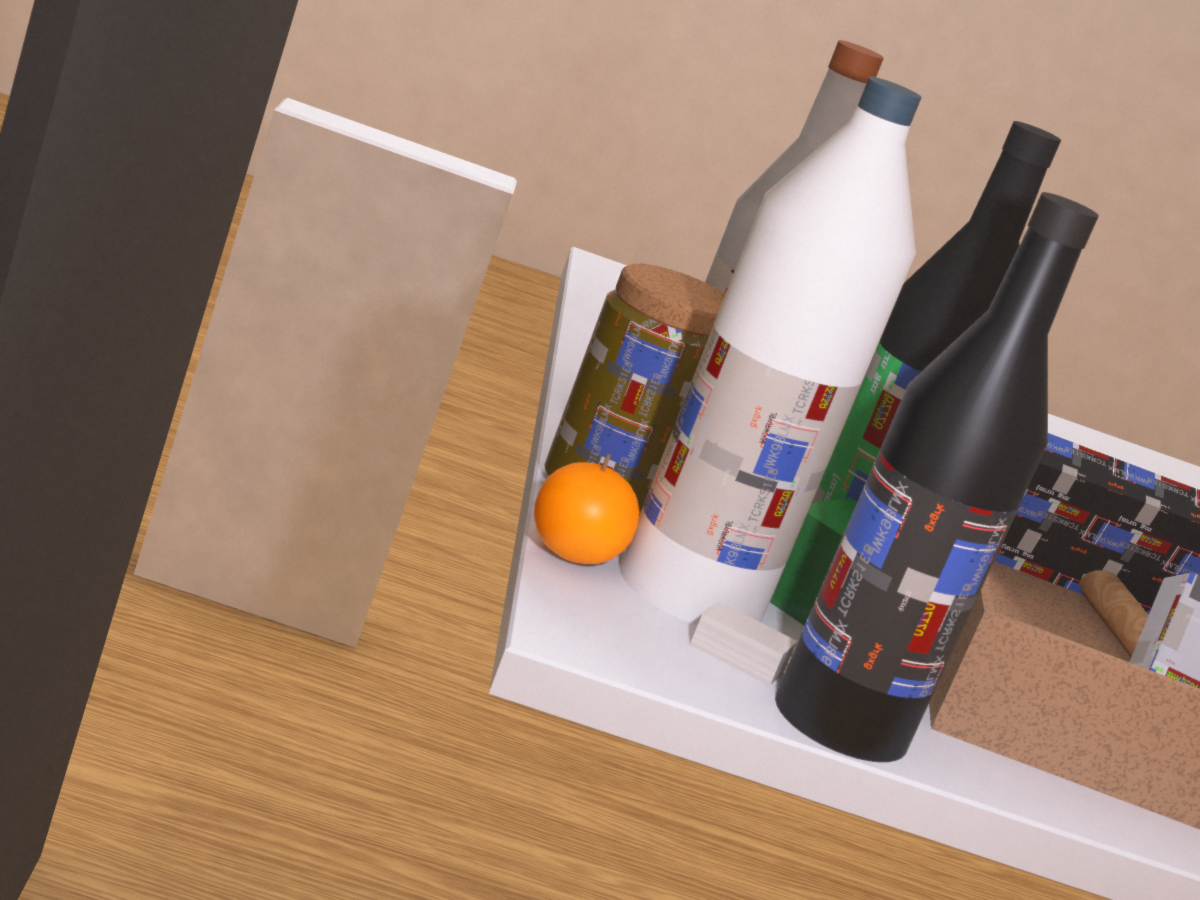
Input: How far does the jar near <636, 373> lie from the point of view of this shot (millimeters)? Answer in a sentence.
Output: The jar near <636, 373> lies at roughly 1257 mm from the camera.
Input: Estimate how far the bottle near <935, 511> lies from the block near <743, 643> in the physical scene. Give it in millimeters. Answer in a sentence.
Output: The Euclidean distance from the block near <743, 643> to the bottle near <935, 511> measures 149 mm.
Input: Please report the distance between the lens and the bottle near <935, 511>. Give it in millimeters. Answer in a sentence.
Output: The camera sees the bottle near <935, 511> at a depth of 1056 mm.
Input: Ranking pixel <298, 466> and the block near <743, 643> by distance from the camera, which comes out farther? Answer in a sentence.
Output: Of the two, pixel <298, 466> and the block near <743, 643>, the farther is pixel <298, 466>.
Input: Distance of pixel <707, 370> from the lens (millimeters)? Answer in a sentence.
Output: Pixel <707, 370> has a depth from the camera of 1167 mm.
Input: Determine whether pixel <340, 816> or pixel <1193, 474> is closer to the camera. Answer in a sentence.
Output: Checking pixel <340, 816> against pixel <1193, 474>, the one with less depth is pixel <1193, 474>.
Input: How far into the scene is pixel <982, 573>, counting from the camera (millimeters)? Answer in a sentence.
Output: The z-distance from the camera to pixel <982, 573> is 1081 mm.
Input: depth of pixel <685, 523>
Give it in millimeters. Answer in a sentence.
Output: The distance between the lens and pixel <685, 523> is 1176 mm.
